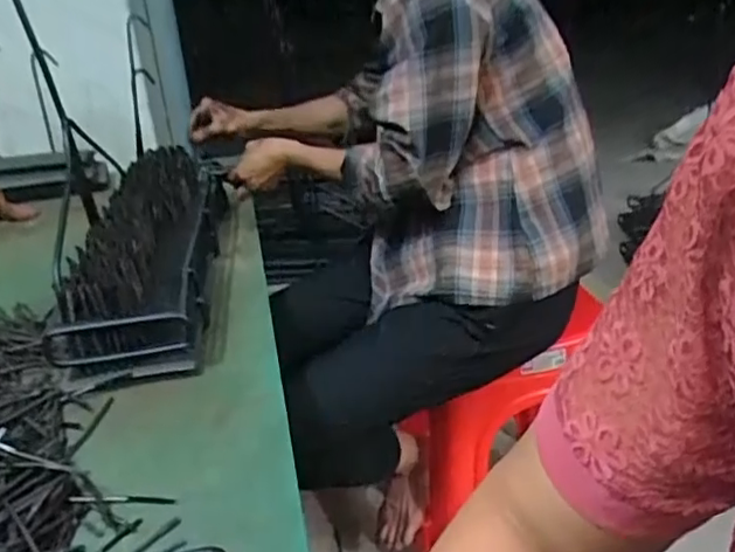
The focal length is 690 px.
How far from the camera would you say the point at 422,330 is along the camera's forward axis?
2.974 feet

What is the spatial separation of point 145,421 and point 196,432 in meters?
0.059

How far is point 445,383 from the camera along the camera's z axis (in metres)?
0.952

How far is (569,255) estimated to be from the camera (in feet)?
3.064

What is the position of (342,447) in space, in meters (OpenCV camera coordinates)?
(-0.033, 0.232, 0.944)

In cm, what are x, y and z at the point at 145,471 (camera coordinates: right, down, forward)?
(-19.5, 17.2, 61.8)

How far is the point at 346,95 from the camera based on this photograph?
4.099 feet

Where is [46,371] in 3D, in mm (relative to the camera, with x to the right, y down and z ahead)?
(-361, 107, 793)

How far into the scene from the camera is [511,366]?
0.999 metres

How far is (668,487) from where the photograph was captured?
272 mm

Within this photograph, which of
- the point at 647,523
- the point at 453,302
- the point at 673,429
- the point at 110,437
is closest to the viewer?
the point at 673,429

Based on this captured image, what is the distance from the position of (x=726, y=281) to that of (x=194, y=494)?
1.588ft

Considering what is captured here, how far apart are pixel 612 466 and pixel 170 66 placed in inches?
88.13

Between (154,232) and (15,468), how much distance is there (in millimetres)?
396

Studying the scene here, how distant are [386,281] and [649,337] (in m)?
0.774

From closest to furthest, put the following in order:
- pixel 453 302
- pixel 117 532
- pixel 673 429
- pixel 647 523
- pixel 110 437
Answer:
pixel 673 429
pixel 647 523
pixel 117 532
pixel 110 437
pixel 453 302

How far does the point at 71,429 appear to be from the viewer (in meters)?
0.698

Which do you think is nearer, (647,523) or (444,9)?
(647,523)

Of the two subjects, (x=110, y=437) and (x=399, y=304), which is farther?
(x=399, y=304)

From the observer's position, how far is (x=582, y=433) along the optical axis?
0.949 ft

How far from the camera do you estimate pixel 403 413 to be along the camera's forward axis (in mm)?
955

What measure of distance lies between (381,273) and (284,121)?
1.613 feet

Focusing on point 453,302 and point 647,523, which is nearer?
point 647,523
